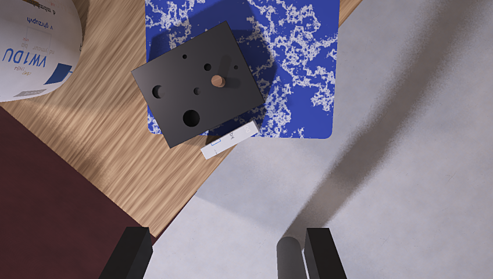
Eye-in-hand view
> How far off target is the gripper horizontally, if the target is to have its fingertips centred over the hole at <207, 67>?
around 0.120 m
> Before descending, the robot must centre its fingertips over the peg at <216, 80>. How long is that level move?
around 0.099 m
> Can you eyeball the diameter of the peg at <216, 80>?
around 0.012 m
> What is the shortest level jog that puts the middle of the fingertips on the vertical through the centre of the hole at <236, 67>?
around 0.110 m
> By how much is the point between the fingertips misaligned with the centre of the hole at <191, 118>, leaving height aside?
around 0.087 m
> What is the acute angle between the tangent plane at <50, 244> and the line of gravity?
around 0 deg
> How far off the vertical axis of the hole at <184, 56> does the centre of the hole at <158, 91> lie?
around 0.051 m
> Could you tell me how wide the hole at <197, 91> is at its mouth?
around 0.009 m
